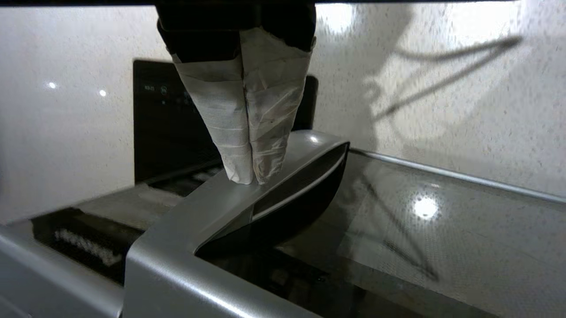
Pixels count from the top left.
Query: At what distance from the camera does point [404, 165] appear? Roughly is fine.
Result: 32 cm
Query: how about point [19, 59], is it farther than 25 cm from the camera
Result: Yes
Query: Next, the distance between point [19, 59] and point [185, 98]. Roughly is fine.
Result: 46 cm
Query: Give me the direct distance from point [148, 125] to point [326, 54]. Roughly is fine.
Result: 31 cm
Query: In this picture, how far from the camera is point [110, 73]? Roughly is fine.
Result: 50 cm
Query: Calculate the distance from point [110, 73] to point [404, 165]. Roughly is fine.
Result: 49 cm
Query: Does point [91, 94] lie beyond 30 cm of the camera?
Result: Yes
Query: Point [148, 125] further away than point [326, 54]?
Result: Yes
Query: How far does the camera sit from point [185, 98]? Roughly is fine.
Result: 43 cm
